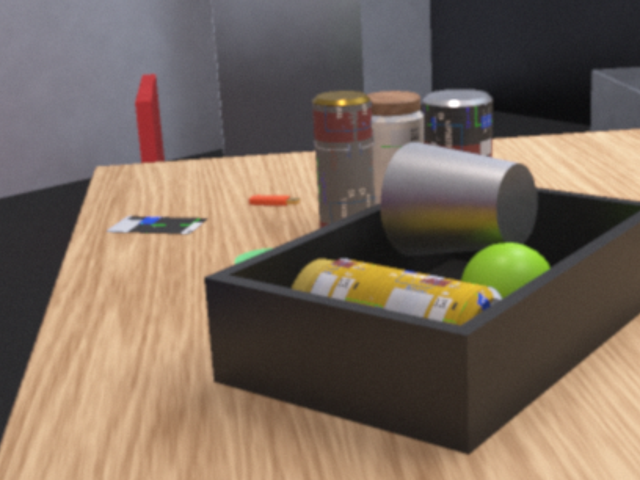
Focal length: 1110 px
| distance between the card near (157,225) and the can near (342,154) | 8.8 inches. |
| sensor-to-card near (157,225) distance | 44.2 inches. |
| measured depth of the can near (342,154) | 39.5 inches. |
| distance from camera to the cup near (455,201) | 31.1 inches. |
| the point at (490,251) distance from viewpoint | 30.3 inches. |
